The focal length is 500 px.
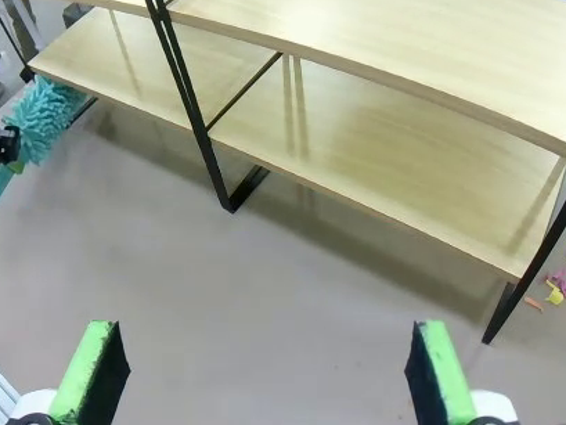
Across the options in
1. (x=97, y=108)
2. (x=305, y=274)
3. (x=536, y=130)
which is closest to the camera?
(x=536, y=130)

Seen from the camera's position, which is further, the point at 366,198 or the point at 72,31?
the point at 72,31

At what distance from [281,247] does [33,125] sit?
0.430 meters

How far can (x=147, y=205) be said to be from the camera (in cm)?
75.3

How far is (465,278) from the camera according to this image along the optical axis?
2.043 ft

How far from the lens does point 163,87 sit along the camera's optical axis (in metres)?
0.660

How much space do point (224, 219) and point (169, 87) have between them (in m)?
0.204

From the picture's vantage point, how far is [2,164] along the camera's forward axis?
626 mm

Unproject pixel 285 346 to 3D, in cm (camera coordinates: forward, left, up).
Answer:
(60.2, -0.5, -16.5)

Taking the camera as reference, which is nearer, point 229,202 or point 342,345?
point 342,345

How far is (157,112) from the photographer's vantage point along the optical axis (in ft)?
2.073

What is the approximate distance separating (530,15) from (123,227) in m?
0.614

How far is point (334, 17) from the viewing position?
1.341ft

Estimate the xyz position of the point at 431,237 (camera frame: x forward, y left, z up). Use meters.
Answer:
(0.485, -0.148, -0.025)

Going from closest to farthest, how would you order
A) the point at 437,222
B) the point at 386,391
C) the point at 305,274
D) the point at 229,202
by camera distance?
the point at 437,222, the point at 386,391, the point at 305,274, the point at 229,202

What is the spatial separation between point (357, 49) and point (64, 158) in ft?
2.105

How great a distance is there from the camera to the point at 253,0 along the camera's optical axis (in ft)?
1.441

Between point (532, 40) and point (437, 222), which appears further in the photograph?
point (437, 222)

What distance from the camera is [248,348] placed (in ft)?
1.991

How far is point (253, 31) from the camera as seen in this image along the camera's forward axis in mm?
410

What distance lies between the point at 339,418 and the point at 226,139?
356 mm

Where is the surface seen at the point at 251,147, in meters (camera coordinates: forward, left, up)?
(0.577, 0.037, 0.076)

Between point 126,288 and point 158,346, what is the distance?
0.104 meters
